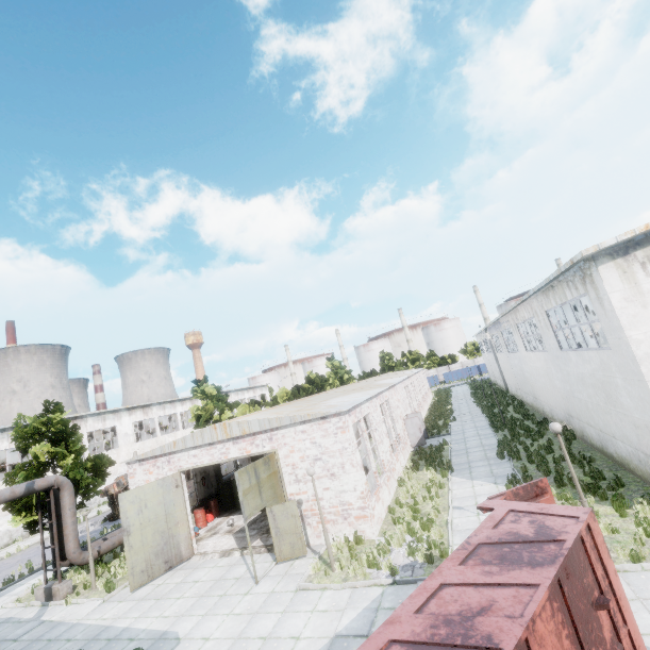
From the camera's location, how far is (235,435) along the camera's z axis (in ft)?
51.7

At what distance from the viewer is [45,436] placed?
60.6 ft

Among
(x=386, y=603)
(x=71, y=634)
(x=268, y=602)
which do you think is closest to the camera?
(x=386, y=603)

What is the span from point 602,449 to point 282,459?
14475mm

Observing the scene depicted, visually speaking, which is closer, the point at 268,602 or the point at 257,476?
the point at 268,602

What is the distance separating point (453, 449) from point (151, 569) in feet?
60.2

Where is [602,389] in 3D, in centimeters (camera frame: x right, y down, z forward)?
(1079, 254, 1349)

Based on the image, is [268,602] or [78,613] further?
[78,613]

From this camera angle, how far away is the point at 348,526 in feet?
45.6

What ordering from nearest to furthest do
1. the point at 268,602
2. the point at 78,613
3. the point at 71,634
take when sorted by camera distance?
the point at 268,602, the point at 71,634, the point at 78,613

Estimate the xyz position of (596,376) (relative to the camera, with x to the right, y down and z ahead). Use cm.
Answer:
(1067, 203, 1365)

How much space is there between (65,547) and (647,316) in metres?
25.4

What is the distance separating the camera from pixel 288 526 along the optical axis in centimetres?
1352

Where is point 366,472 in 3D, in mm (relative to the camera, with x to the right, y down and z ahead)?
(2705, 9773, 22631)

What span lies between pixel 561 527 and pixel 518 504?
42.5 inches

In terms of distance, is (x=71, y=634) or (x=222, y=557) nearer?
(x=71, y=634)

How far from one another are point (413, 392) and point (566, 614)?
33.6 m

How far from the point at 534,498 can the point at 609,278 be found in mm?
7488

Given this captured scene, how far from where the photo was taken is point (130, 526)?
1472 cm

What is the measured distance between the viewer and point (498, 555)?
5157 millimetres

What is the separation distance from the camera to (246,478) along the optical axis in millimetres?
13228

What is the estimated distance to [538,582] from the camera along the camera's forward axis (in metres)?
4.36

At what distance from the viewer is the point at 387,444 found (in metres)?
19.8
